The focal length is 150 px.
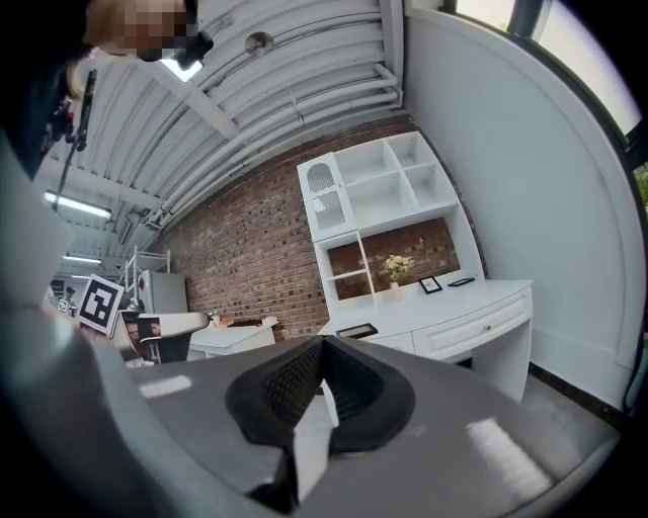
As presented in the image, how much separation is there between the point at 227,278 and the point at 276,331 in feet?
2.649

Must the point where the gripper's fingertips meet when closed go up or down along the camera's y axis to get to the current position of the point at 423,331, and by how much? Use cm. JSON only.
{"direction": "down", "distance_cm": 19.7}

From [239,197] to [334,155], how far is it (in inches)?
48.64

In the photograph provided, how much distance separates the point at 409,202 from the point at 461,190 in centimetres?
70.0

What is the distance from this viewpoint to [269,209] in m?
1.457

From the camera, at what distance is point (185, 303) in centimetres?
160.7

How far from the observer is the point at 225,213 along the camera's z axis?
163.7 cm

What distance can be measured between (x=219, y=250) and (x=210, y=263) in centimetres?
22.6

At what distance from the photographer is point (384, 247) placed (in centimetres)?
114.0

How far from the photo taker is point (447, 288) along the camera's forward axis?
0.818 meters

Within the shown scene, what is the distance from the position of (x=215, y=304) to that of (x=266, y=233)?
1066 millimetres

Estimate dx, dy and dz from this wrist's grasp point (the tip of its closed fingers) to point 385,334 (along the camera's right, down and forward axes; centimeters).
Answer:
(22.2, 21.3, 38.7)

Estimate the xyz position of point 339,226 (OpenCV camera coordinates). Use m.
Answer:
(0.091, -0.208, 0.922)

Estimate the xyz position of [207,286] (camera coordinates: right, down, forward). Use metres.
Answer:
(-1.451, 0.332, 1.603)

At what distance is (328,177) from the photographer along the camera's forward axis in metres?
0.985

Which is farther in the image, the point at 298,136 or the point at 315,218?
the point at 298,136

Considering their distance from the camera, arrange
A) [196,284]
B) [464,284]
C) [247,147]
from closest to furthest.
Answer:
[464,284], [247,147], [196,284]

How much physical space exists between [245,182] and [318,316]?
171.1 centimetres

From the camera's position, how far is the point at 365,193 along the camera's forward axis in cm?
107.4

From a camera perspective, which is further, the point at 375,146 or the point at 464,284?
the point at 375,146

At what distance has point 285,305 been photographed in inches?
51.47

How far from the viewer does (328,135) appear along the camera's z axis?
4.569 ft

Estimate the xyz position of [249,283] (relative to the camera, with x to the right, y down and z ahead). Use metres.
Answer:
(-0.750, 0.238, 1.429)

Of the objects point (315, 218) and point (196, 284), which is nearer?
point (315, 218)

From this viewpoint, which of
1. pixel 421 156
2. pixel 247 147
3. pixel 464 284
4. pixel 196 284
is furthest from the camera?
pixel 196 284

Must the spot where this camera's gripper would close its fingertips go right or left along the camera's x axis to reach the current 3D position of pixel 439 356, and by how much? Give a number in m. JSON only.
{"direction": "right", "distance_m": 0.428}

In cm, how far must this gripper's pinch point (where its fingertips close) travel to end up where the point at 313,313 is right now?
119.8
